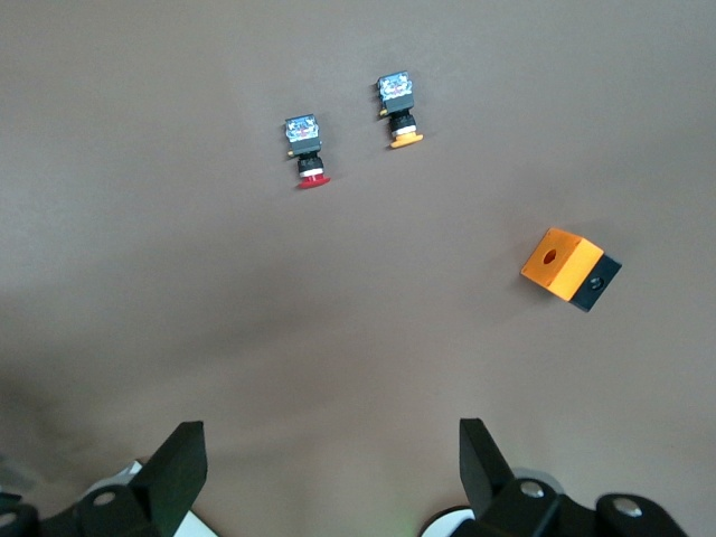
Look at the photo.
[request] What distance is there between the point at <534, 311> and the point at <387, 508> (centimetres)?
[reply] 37
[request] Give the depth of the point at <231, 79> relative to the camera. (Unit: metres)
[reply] 0.48
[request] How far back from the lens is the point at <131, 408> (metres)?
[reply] 0.58
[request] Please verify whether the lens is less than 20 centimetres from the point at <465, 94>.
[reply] no
